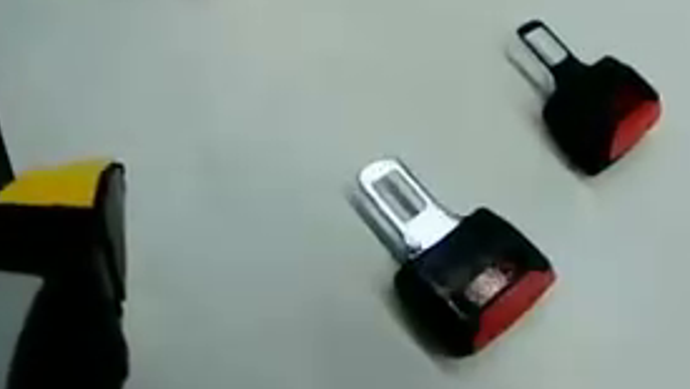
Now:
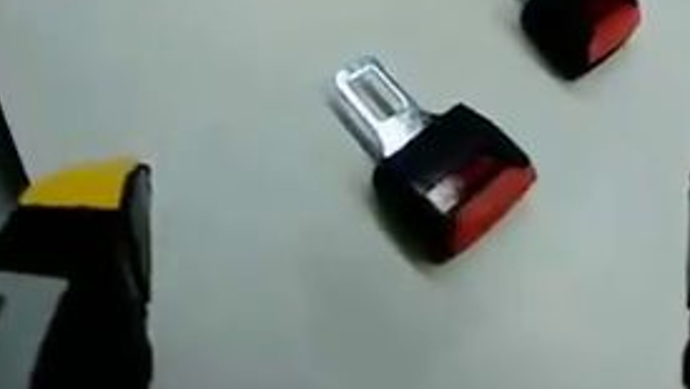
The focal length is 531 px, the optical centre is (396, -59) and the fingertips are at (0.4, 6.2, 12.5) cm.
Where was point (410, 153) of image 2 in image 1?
[433, 255]
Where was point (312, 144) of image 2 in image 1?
[334, 241]
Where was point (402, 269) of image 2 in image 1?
[422, 363]
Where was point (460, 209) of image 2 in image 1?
[481, 310]
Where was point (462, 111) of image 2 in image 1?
[485, 215]
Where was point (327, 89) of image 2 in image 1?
[350, 187]
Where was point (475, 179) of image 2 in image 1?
[496, 282]
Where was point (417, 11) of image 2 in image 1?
[440, 106]
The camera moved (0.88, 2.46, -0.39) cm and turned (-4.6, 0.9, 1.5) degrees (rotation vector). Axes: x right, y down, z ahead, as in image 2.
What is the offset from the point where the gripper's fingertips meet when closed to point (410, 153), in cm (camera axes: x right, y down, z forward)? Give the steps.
In image 1: (433, 255)
Lens distortion: too large to triangulate
Depth by eye ≈ 18.1 cm
Right of the camera ≈ 0.5 cm
Down from the camera ≈ 7.6 cm
From the fingertips = (right, down, depth) − fingertips = (0.5, 7.6, 18.1) − (0.4, 6.2, 12.5) = (0.1, 1.4, 5.6) cm
Between the fingers? no
